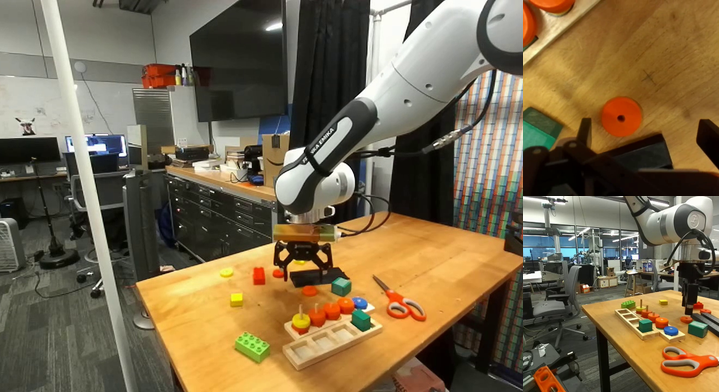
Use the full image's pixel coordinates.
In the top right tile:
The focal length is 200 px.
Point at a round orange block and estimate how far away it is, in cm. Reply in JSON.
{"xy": [621, 108], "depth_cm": 16.7}
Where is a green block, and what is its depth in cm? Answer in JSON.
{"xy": [528, 136], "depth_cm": 16.0}
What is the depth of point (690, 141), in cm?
18.7
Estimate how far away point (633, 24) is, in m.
0.159
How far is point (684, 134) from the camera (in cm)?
18.5
